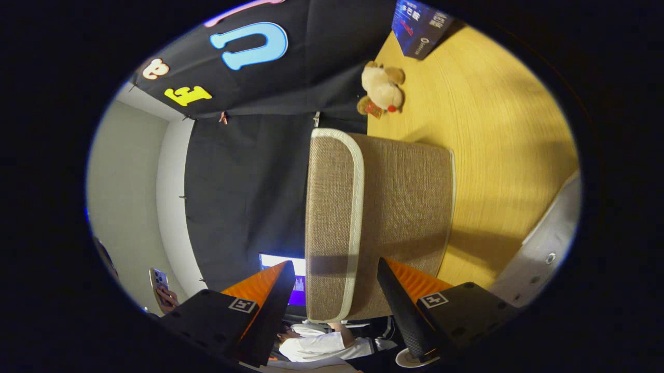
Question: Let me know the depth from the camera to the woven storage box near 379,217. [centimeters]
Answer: approximately 16.1 centimeters

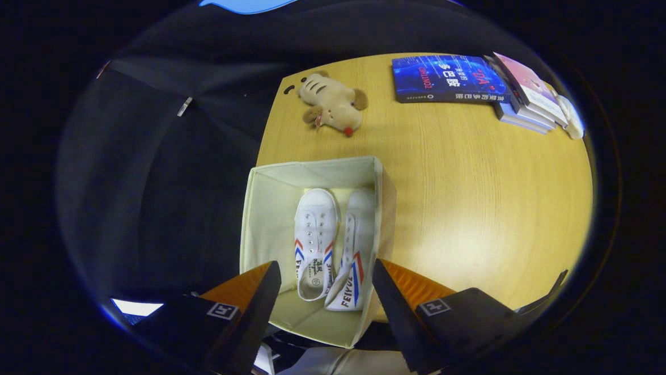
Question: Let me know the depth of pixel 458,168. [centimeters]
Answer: approximately 29.8 centimeters

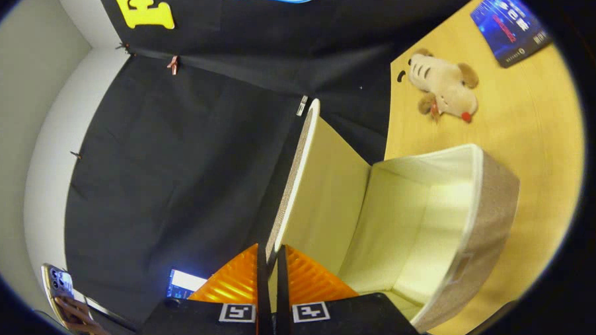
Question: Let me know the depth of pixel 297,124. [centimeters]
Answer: approximately 106.9 centimeters

